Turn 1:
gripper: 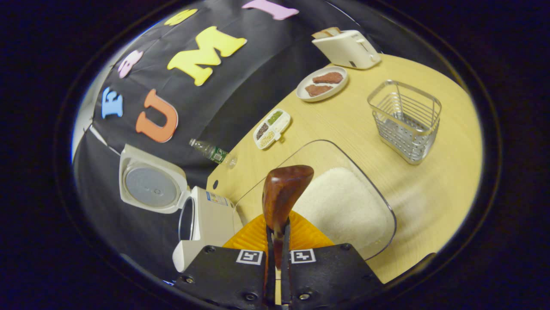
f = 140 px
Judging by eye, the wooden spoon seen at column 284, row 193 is 8.3 cm from the camera.
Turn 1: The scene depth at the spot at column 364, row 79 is 27.6 cm.
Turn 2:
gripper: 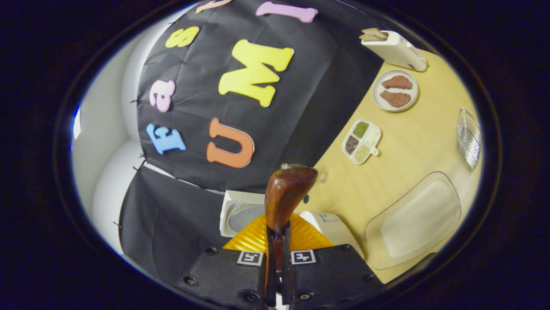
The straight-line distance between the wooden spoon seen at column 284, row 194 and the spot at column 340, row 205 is 48.6 cm.
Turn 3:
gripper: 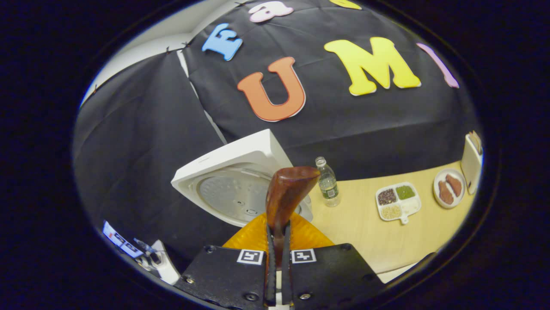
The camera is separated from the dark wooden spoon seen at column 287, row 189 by 8.0 cm.
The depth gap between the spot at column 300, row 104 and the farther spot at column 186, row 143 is 13.3 cm.
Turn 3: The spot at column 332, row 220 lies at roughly 40.8 cm from the camera.
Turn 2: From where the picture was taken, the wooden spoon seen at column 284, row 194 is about 8.1 cm away.
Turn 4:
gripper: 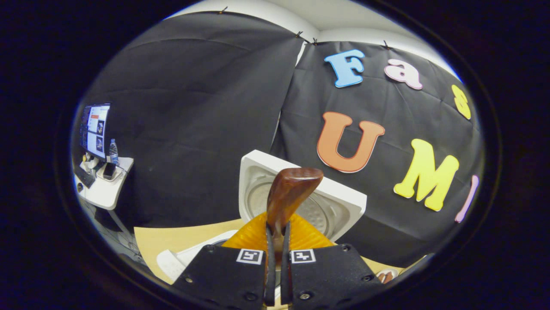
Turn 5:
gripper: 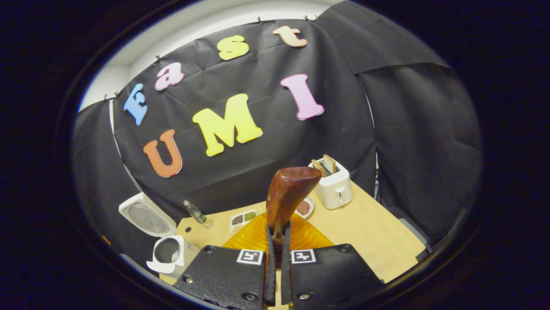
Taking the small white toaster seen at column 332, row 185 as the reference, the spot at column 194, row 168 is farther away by 29.1 cm.
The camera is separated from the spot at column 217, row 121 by 72.5 cm.
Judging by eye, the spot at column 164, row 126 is 64.9 cm from the camera.
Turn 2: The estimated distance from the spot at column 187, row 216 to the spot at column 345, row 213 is 110.9 cm.
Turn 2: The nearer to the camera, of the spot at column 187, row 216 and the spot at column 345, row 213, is the spot at column 345, row 213.
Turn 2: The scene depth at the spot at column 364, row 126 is 44.6 cm.
